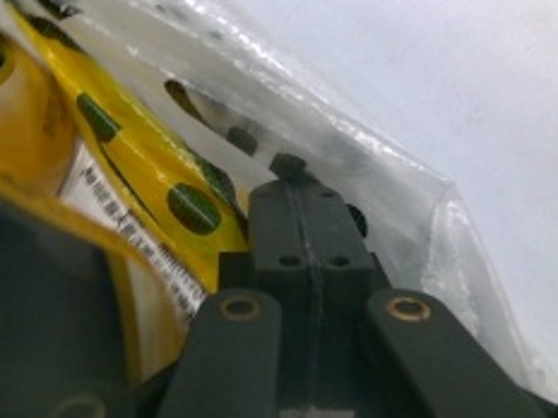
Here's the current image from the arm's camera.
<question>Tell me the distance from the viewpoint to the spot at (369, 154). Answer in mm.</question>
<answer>101 millimeters</answer>
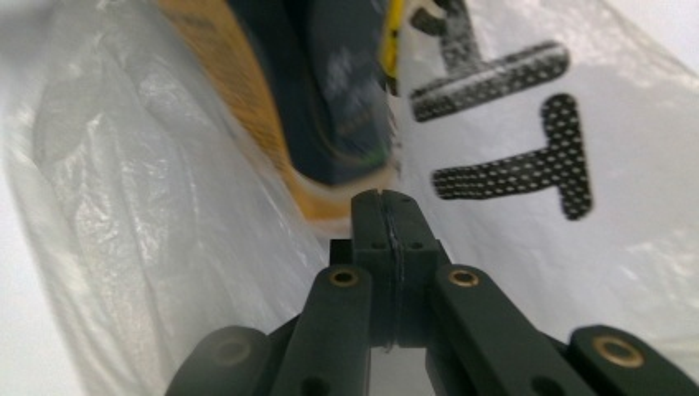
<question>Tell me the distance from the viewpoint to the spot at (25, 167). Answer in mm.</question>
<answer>182 millimeters</answer>
